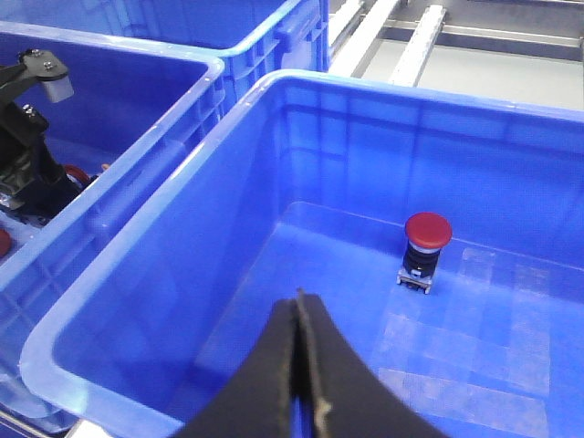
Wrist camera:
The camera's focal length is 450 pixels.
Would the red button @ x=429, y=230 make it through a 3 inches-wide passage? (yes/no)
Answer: yes
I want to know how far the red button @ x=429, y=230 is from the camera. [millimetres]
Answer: ~383 millimetres
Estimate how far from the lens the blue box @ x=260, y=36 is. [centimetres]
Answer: ~48.8 centimetres
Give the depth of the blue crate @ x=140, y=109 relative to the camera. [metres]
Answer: ~0.522 metres
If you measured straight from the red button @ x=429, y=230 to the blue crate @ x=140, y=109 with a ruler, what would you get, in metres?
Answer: ~0.349 metres
